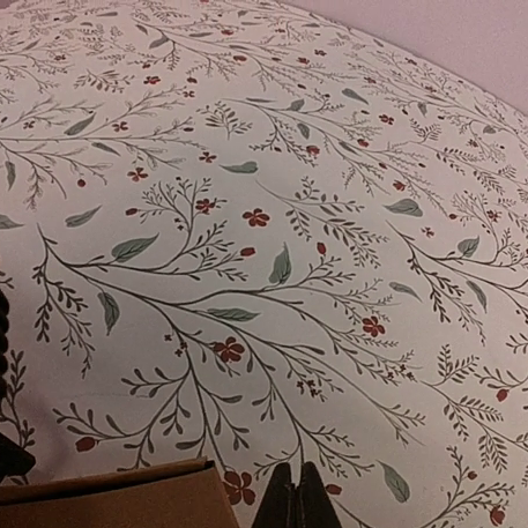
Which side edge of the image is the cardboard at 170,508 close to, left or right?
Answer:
left
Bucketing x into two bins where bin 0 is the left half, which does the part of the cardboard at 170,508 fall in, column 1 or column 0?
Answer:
column 0
